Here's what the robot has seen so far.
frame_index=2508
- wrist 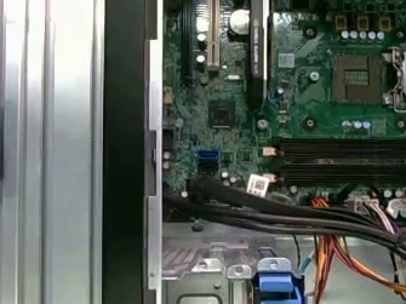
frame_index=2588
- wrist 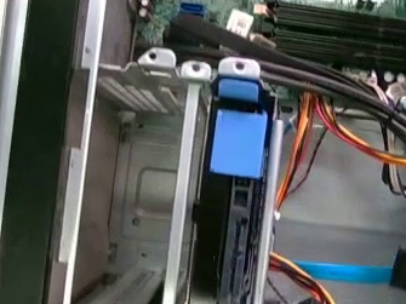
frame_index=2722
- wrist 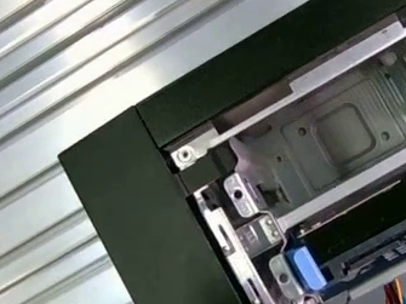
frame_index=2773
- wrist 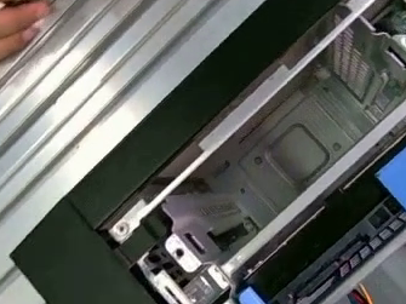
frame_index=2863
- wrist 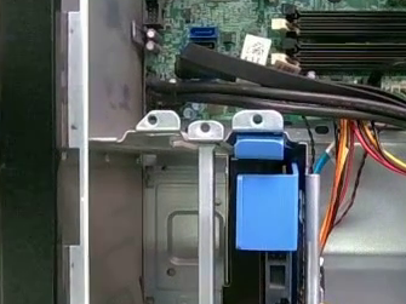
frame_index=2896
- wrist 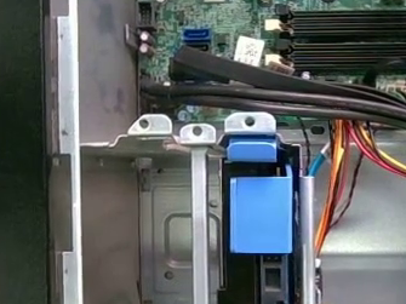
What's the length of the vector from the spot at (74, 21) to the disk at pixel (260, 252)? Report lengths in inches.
The disk at pixel (260, 252) lies at a distance from the spot at (74, 21) of about 3.9 inches.
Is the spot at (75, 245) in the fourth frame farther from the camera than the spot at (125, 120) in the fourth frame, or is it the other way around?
In terms of distance to the camera, between the spot at (75, 245) in the fourth frame and the spot at (125, 120) in the fourth frame the larger belongs to the spot at (125, 120) in the fourth frame.
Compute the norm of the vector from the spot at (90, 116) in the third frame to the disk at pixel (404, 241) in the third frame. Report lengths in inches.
The direct distance between the spot at (90, 116) in the third frame and the disk at pixel (404, 241) in the third frame works out to 10.4 inches.
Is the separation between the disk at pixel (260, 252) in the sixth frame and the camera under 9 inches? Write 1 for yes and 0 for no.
1
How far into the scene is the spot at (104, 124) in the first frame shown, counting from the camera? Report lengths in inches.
The range from the camera to the spot at (104, 124) in the first frame shown is 9.1 inches.
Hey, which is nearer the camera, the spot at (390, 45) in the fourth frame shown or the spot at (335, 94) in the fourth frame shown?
Comparing the spot at (390, 45) in the fourth frame shown with the spot at (335, 94) in the fourth frame shown, the nearer to the camera is the spot at (390, 45) in the fourth frame shown.
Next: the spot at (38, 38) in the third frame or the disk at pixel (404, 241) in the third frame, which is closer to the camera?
Between the spot at (38, 38) in the third frame and the disk at pixel (404, 241) in the third frame, the one that comes first in depth is the disk at pixel (404, 241) in the third frame.
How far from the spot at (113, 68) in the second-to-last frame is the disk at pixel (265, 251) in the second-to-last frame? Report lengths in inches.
Measured point to point, the disk at pixel (265, 251) in the second-to-last frame and the spot at (113, 68) in the second-to-last frame are 5.9 inches apart.
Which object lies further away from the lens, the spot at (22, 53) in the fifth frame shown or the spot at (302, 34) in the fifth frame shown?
Depth comparison of the spot at (22, 53) in the fifth frame shown and the spot at (302, 34) in the fifth frame shown: the farther is the spot at (302, 34) in the fifth frame shown.
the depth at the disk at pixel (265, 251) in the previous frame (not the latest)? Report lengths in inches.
The depth at the disk at pixel (265, 251) in the previous frame (not the latest) is 6.5 inches.
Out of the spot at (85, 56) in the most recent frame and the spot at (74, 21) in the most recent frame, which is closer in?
The nearer to the camera, of the spot at (85, 56) in the most recent frame and the spot at (74, 21) in the most recent frame, is the spot at (74, 21) in the most recent frame.
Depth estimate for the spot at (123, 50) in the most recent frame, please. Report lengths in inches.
The estimated depth of the spot at (123, 50) in the most recent frame from the camera is 11.6 inches.
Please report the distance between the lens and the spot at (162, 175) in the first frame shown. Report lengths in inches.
The spot at (162, 175) in the first frame shown has a depth from the camera of 15.1 inches.
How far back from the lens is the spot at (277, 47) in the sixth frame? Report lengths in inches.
The depth at the spot at (277, 47) in the sixth frame is 11.5 inches.
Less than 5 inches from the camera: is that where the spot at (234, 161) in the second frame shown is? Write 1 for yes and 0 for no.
0
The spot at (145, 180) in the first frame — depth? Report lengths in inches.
The depth of the spot at (145, 180) in the first frame is 9.1 inches.
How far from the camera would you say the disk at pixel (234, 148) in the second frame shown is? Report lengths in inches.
The range from the camera to the disk at pixel (234, 148) in the second frame shown is 7.9 inches.
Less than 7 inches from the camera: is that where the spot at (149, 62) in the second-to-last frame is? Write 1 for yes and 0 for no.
0
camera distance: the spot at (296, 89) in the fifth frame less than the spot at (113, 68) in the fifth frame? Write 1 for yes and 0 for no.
1
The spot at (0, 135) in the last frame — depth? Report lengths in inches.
The depth of the spot at (0, 135) in the last frame is 6.3 inches.
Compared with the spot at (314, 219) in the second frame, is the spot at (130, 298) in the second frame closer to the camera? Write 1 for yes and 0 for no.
1
